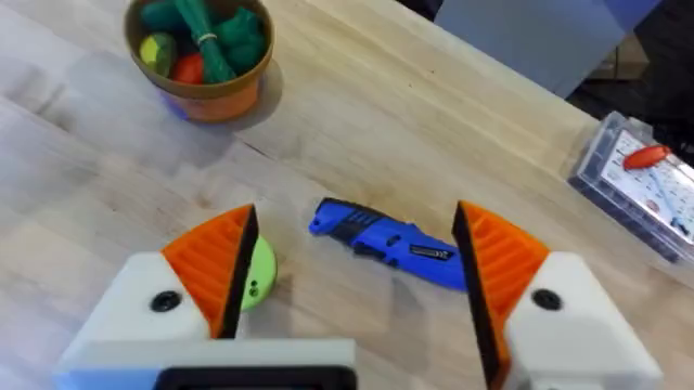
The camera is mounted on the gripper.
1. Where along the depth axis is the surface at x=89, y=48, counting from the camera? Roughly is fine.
about 46 cm
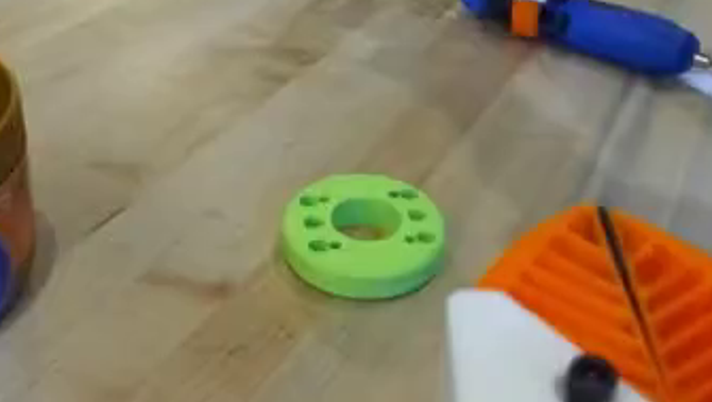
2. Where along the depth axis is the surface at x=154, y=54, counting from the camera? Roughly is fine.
about 59 cm
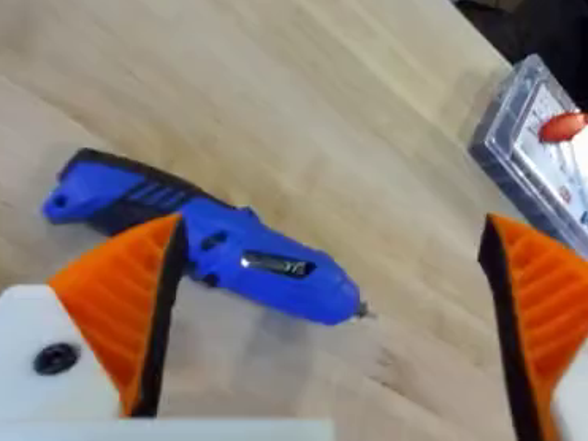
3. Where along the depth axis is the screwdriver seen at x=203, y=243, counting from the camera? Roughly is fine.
about 34 cm
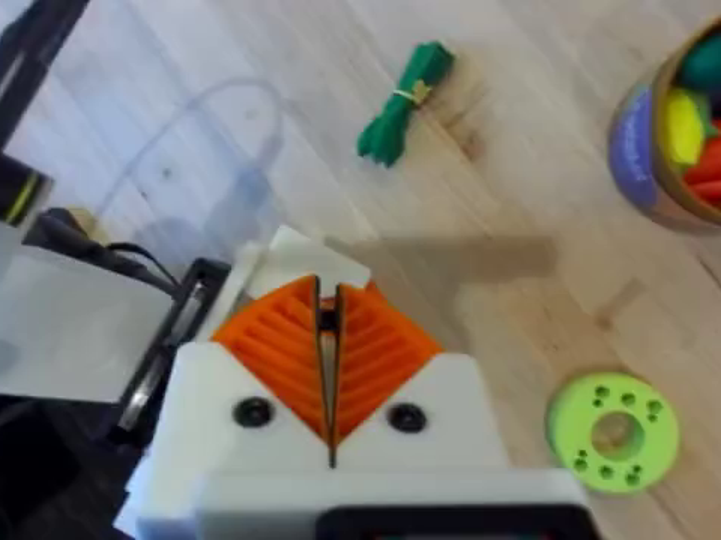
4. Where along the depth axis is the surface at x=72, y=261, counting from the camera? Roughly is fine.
about 21 cm
